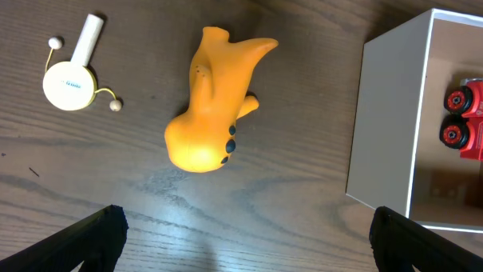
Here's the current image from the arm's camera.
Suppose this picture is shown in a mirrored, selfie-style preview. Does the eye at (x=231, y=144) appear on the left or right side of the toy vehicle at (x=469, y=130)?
right
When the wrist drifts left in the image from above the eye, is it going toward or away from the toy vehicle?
away from
